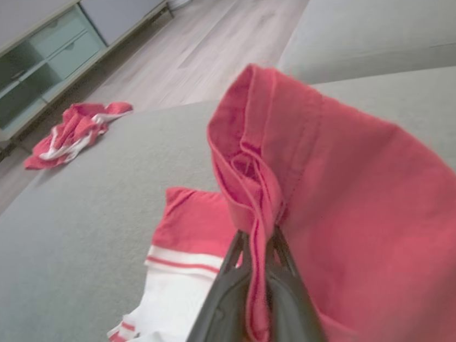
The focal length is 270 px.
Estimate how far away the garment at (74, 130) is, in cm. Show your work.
Actual span ~ 19.1 cm
Edges: (29, 169), (104, 106)
Apparent span = sqrt((104 - 29)**2 + (169 - 106)**2) = 98 px
Depth = focal length * actual span / apparent span = 270 * 19.1 / 98 = 52.6 cm
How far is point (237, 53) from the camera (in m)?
1.549
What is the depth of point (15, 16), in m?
1.744
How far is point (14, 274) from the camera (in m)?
0.338
